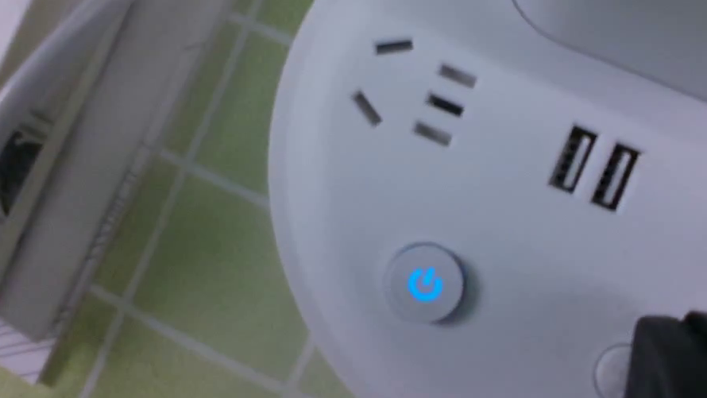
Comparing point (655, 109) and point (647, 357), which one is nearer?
point (647, 357)

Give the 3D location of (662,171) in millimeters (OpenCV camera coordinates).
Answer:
(58, -5, 131)

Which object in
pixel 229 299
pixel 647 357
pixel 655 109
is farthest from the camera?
pixel 229 299

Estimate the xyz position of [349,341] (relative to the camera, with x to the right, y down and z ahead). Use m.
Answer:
(-0.001, 0.029, 0.146)

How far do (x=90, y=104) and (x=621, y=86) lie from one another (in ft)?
0.405

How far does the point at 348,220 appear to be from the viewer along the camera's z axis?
14.4cm

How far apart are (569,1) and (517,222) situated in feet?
0.148

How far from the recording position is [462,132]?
13.9cm

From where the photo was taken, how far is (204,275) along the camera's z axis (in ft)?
0.598

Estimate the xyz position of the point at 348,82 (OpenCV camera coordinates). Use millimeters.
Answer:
(-1, -23, 144)

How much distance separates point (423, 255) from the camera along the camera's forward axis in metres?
0.139

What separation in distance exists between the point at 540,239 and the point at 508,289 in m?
0.012

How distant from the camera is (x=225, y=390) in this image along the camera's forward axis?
0.595 feet

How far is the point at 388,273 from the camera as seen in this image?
0.464 ft

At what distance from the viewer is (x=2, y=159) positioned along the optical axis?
16.5 cm

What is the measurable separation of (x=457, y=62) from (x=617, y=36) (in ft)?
0.110

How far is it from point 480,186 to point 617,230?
0.090ft

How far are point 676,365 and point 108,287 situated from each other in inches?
5.55

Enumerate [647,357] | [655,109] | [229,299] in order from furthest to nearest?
[229,299]
[655,109]
[647,357]

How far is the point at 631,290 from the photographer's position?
13.3 centimetres

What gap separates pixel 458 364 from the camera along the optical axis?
0.459 ft

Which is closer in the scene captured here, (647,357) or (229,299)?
(647,357)
